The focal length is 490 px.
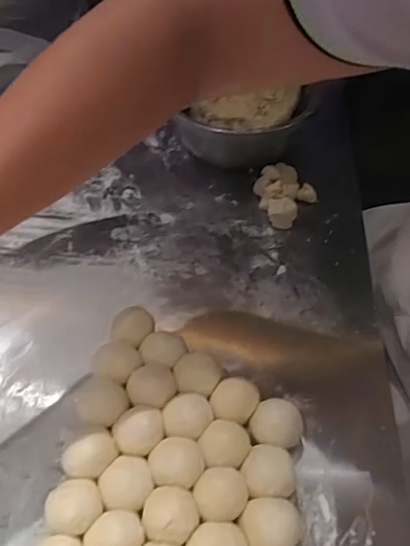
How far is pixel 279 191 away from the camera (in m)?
0.594

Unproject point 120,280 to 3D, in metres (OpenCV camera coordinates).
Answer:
(-0.093, 0.008, 0.541)

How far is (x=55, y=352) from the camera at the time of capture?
482 millimetres

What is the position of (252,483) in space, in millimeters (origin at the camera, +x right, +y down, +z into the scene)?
(37, 163, 378)

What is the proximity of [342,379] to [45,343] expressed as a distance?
0.289 metres

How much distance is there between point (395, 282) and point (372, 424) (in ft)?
0.623

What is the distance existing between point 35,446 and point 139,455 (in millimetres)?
99

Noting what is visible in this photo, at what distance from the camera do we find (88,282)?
53.5 cm

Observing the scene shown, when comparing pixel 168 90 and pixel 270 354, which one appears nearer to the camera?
pixel 168 90

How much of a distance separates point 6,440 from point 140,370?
0.132 meters

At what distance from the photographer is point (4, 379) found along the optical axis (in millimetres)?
460

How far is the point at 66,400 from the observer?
0.452 meters

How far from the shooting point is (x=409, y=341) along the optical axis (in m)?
0.510

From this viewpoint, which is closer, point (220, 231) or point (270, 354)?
point (270, 354)

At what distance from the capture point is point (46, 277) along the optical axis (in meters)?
0.534

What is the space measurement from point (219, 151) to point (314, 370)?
303 millimetres

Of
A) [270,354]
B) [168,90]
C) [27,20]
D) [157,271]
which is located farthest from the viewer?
[27,20]

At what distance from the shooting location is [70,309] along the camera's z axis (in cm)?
50.9

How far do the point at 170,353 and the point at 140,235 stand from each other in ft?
0.620

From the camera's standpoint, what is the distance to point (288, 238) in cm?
57.8

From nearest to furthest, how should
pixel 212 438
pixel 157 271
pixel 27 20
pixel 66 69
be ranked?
1. pixel 66 69
2. pixel 212 438
3. pixel 157 271
4. pixel 27 20

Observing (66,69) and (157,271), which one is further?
(157,271)

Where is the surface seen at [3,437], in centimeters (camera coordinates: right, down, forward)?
(-17.7, 14.5, 42.8)
